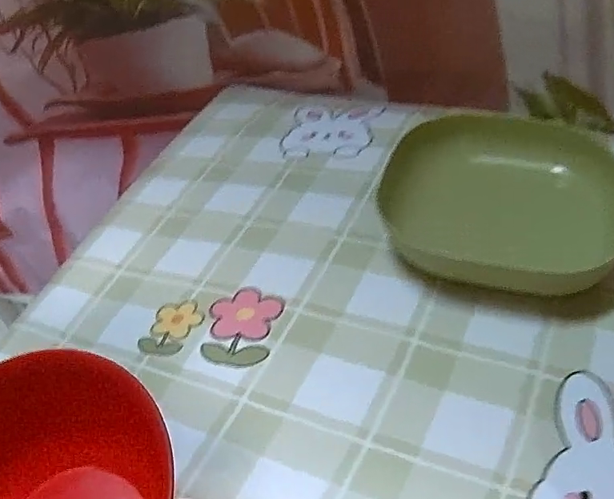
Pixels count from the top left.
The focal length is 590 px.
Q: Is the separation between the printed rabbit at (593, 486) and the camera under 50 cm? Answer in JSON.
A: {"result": true}
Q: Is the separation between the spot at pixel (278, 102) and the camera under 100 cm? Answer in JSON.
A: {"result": true}
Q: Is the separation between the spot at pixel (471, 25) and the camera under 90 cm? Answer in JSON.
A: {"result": true}
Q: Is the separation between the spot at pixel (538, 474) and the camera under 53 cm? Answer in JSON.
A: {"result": true}
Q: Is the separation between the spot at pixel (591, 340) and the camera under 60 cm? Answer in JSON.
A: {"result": true}
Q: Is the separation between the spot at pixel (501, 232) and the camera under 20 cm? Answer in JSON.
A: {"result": false}
